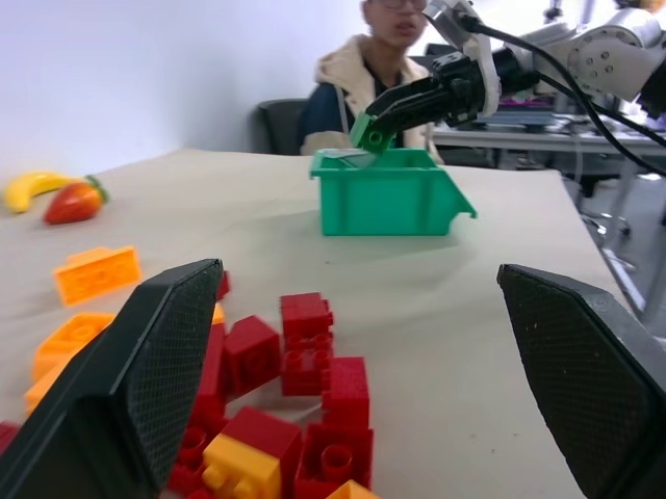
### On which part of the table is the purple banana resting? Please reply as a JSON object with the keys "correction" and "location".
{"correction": "The banana is yellow, not purple.", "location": "the left side of the table"}

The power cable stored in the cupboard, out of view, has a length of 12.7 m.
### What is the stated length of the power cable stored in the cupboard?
The power cable stored in the cupboard is stated to be 12.7 m long.

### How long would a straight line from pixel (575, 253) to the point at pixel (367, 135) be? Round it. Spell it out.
twenty-four centimetres

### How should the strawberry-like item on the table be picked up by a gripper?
It should be grasped gently around its widest part, with only as much force as is needed to prevent it from slipping.

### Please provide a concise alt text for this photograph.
A robotic arm reaches over a bin on a table scattered with toy blocks, while a person sits in the background.

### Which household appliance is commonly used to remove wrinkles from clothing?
A clothes iron

